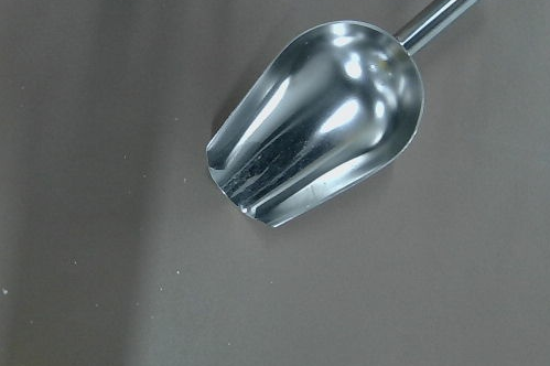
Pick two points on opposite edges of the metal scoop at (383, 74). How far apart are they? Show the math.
Physical size ≈ 7.7 cm
Opposite edges: (331, 22), (421, 112)
Size in pixels = sqrt((421 - 331)^2 + (112 - 22)^2) = 127 px
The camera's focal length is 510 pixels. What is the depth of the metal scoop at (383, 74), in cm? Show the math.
Distance = focal length * physical size / size in pixels = 510 * 7.7 / 127 = 30.9 cm
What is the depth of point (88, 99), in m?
0.345
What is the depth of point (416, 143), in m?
0.353
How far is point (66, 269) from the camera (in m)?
0.347
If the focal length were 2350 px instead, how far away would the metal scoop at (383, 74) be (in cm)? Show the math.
Distance = focal length * physical size / size in pixels = 2350 * 7.7 / 127 = 142.5 cm
